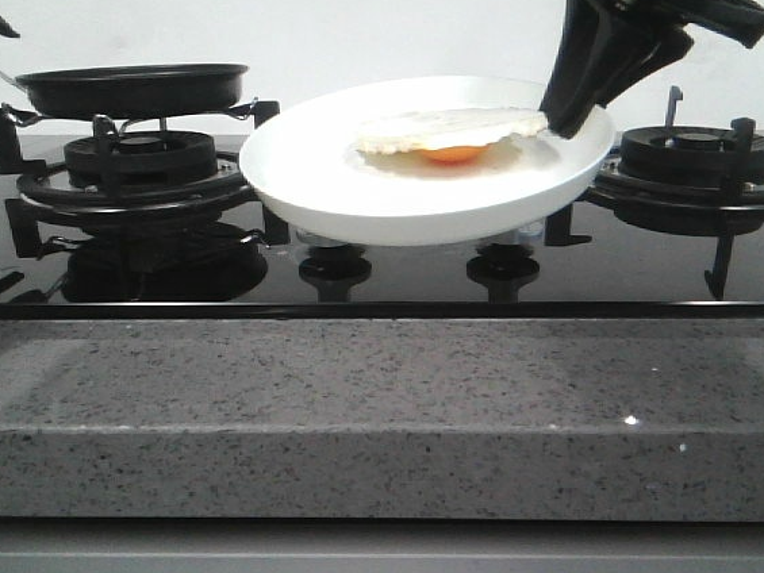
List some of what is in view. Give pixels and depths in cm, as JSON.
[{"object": "fried egg", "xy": [445, 135], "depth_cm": 30.3}, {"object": "white round plate", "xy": [300, 150], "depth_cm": 37.8}, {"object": "black glass gas stove", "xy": [122, 219], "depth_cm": 44.9}]
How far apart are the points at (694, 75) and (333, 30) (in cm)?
41.2
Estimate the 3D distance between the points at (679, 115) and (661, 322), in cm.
55.4
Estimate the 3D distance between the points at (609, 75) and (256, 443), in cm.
24.7
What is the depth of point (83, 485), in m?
0.24
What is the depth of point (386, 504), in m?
0.24
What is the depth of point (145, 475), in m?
0.24
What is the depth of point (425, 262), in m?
0.85
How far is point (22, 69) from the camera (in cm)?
76.9
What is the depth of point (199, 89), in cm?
46.6
